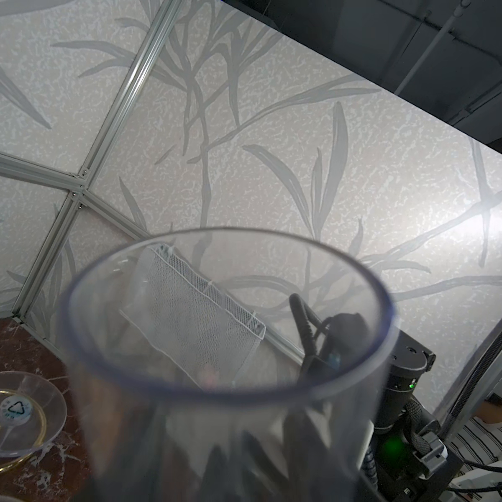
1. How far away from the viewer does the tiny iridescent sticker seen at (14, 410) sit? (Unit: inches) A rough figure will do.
8 inches
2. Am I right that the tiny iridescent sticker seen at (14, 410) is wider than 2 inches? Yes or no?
no
